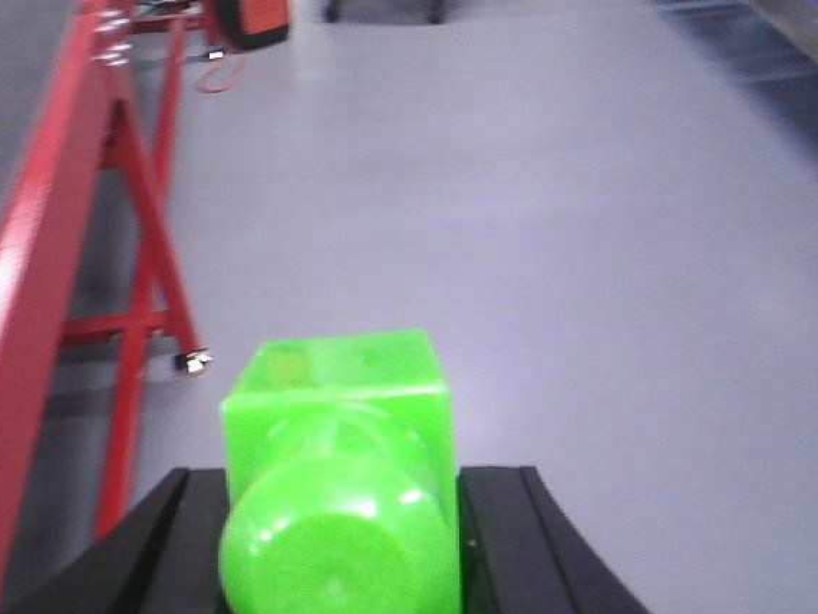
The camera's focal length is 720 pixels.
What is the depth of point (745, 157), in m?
2.01
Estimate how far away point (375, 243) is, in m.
1.81
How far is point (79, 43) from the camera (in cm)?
91.7
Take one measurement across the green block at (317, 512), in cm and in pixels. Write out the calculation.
Physical size ~ 3.2 cm
Endpoints: (232, 516), (457, 506)
Size in the image = sqrt((457 - 232)**2 + (516 - 506)**2) = 225 px
